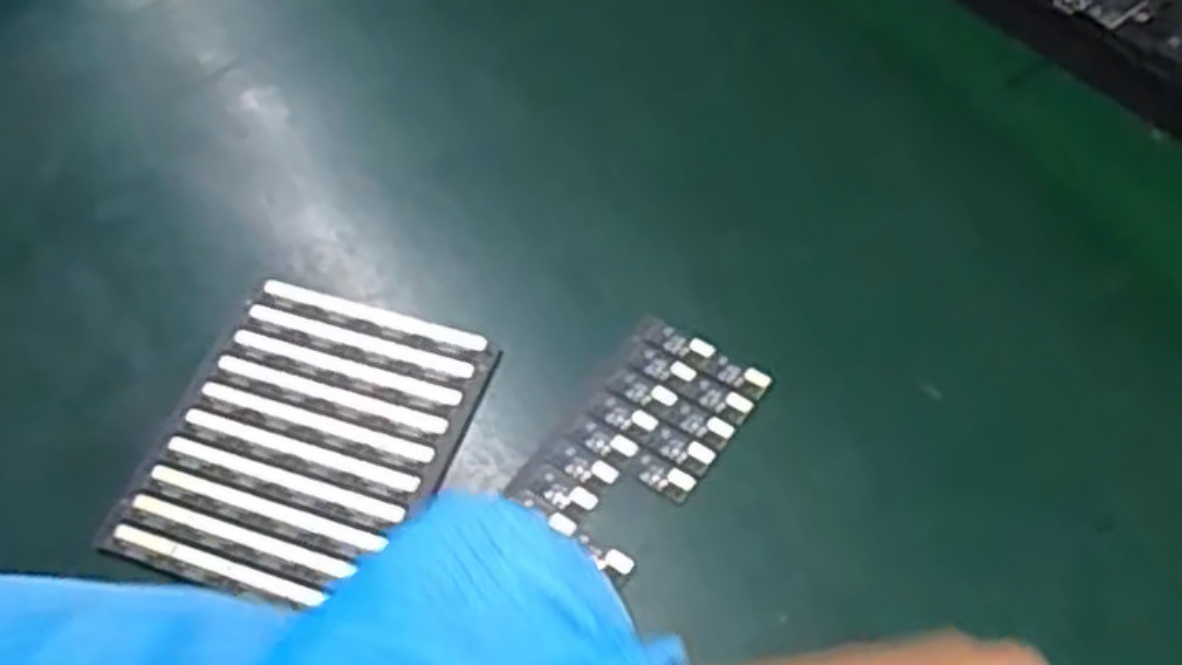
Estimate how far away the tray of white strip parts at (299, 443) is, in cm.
35.8
